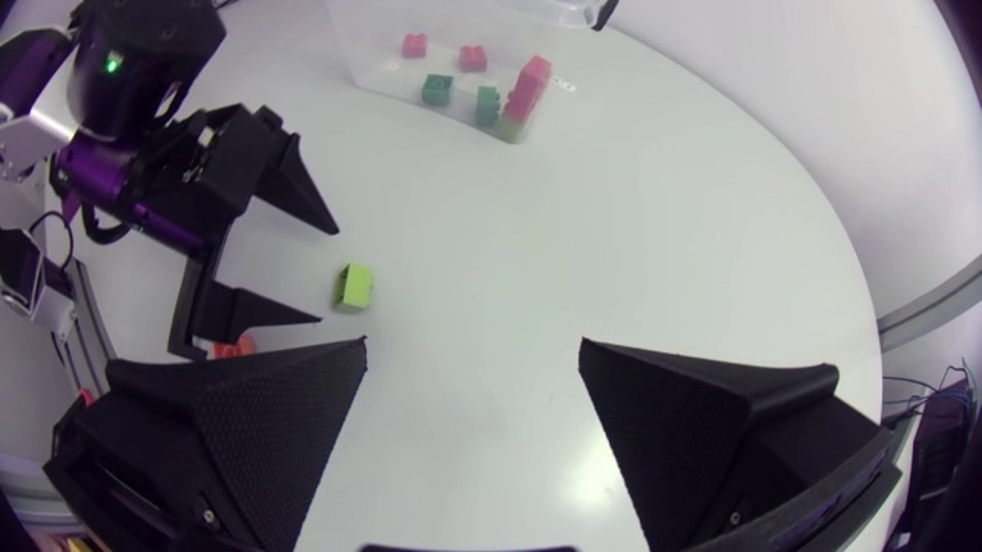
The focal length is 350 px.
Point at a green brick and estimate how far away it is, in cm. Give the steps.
Location: (353, 289)
Opposite edges: (348, 312), (357, 265)
Size in pixels = √((357 − 348)² + (312 − 265)²) = 48 px
True size ≈ 3.6 cm
Depth = focal length × true size ÷ size in pixels = 350 × 3.6 ÷ 48 = 26.2 cm
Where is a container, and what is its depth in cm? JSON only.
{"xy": [451, 54], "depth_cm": 27.7}
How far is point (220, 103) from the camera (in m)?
0.371
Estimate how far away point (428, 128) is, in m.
0.358
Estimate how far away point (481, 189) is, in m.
0.330
